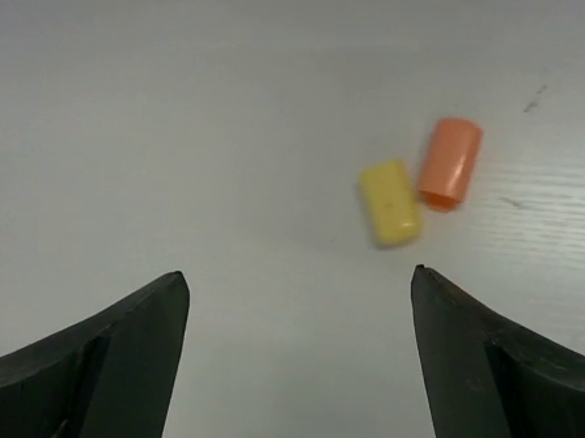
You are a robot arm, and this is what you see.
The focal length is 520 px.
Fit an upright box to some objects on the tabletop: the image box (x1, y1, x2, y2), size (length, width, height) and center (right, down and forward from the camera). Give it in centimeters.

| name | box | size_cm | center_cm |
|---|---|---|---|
| orange cylinder | [417, 118, 483, 212] | [4.4, 2.3, 1.9] | [7.9, -2.6, 25.5] |

